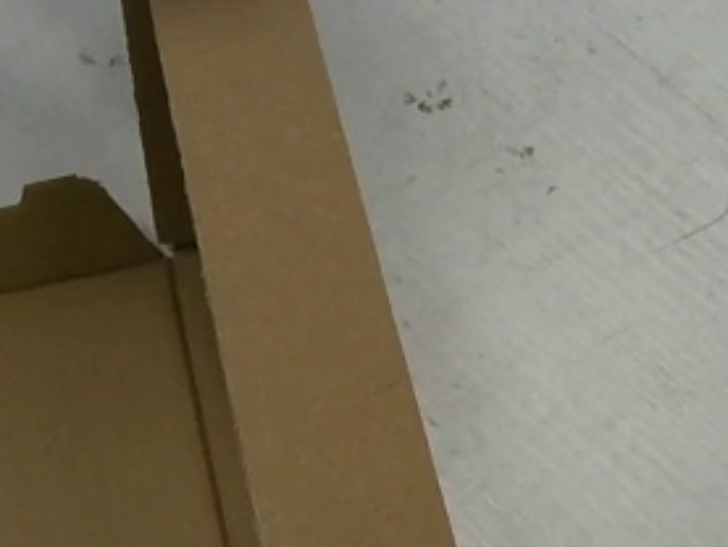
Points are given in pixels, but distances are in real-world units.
Query: Say how far the point at (x=387, y=6) is from the point at (x=597, y=101). No need to be exact.
Result: 2 inches
Query: Now find how far the point at (x=471, y=445) is from the point at (x=361, y=11). No need to be exact.
Result: 5 inches
Query: farther from camera: the point at (x=471, y=445) or the point at (x=387, y=6)?
Result: The point at (x=387, y=6)
Query: So which is further, the point at (x=361, y=11) or the point at (x=466, y=485)?
Result: The point at (x=361, y=11)
Query: Which is more close to camera, the point at (x=597, y=101) or the point at (x=172, y=443)?
Result: The point at (x=172, y=443)
Query: Given 20 inches, is the point at (x=526, y=27) nearer the camera than that? Answer yes or no.
Result: Yes
Query: If you measured straight from the point at (x=172, y=443) to the point at (x=466, y=485) with a ruler, what would you get? No need to be exact.
Result: 2 inches
